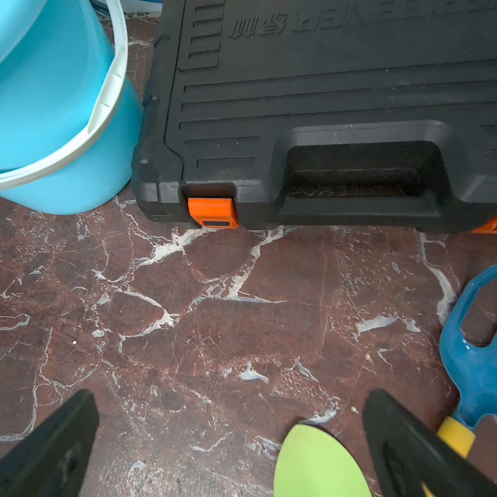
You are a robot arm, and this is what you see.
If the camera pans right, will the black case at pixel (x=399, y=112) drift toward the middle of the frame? yes
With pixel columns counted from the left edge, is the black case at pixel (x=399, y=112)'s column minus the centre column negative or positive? positive
